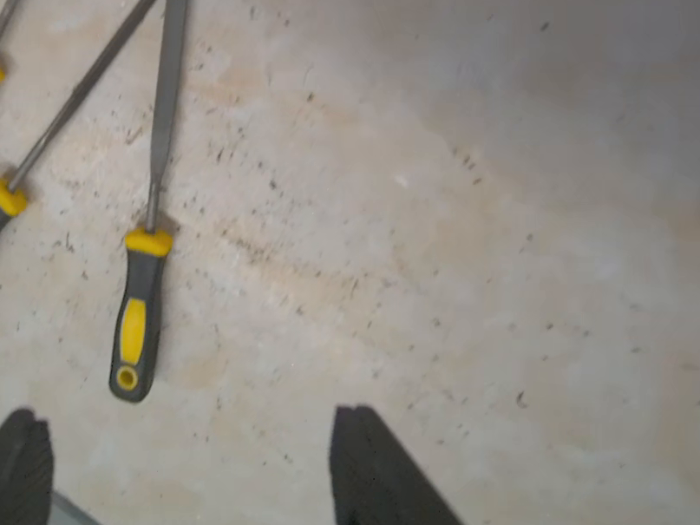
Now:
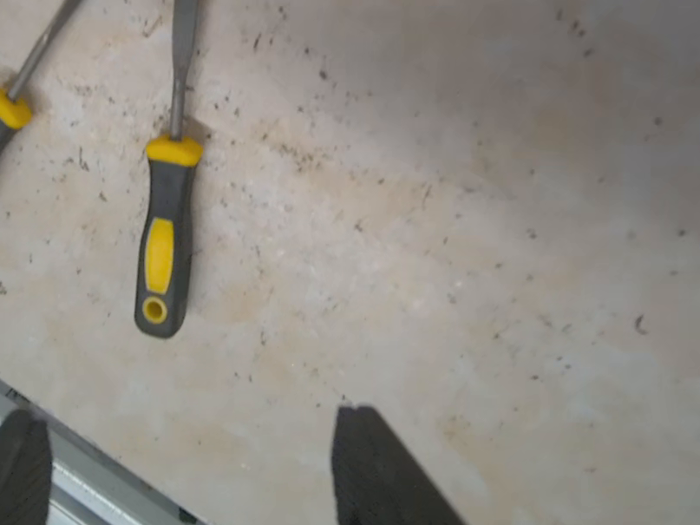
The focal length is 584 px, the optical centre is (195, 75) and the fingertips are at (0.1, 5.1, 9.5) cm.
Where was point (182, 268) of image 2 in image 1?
[152, 341]
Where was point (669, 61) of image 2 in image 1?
[537, 191]
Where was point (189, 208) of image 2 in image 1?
[160, 289]
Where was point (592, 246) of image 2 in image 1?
[483, 335]
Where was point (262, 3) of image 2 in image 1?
[225, 123]
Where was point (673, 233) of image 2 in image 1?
[543, 326]
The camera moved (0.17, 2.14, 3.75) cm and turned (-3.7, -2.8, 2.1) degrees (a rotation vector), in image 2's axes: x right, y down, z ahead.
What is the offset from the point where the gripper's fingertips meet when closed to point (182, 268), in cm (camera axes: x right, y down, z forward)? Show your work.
Match in image 1: (152, 341)
Lens distortion: small, but non-square pixels can throw off triangulation
Depth by eye ≈ 18.0 cm
Right of the camera ≈ -0.4 cm
Down from the camera ≈ 5.5 cm
From the fingertips = (right, down, depth) - fingertips = (-0.4, 5.5, 18.0) - (0.1, 5.1, 9.5) = (-0.5, 0.4, 8.5) cm
Between the fingers? no
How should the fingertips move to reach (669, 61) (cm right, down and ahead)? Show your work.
Match in image 1: (537, 191)
Lens distortion: small
With the camera's turn undone = (537, 191) rotated by (3.7, 2.8, -2.1) degrees = (576, 142)
Disparity in x = 576 - 669 = -93 px
Pixels from centre = 576 - 195 = 381 px
Depth = (focal length · move right - pixels from centre · move ahead) / disparity = (584 · 0.17 - 381 · 3.75) / (-93) = (99.28 - 1428.75) / (-93) = -1329.47 / (-93) = 14.3 cm
Right of the camera = (x - centre x) · depth / focal length = (669 - 195) · 14.3 / 584 = 11.6 cm
Down from the camera = (y - centre y) · depth / focal length = (61 - 75) · 14.3 / 584 = -0.3 cm
From the fingertips = (right, down, depth) - fingertips = (11.6, -0.3, 14.3) - (0.1, 5.1, 9.5) = (11.5, -5.4, 4.8) cm
Between the fingers? no
